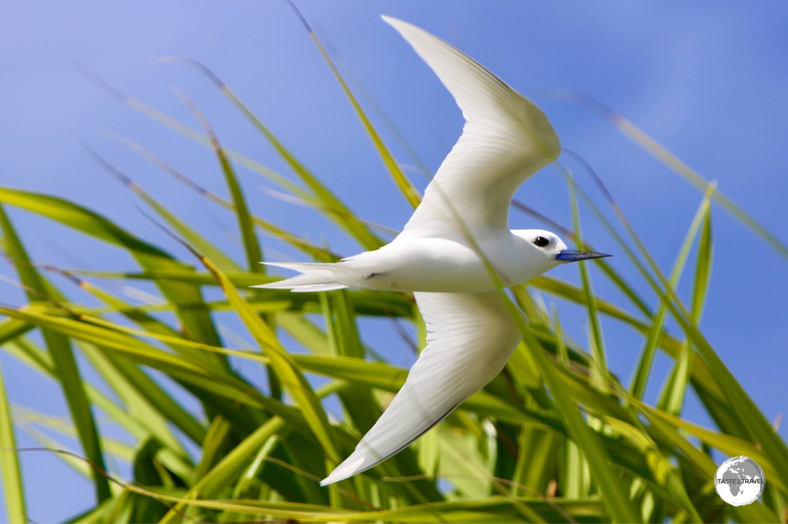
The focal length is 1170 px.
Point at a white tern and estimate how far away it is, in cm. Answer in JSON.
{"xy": [451, 252], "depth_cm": 95.1}
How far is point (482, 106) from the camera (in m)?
0.942
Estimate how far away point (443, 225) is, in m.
0.984
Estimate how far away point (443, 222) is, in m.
0.986
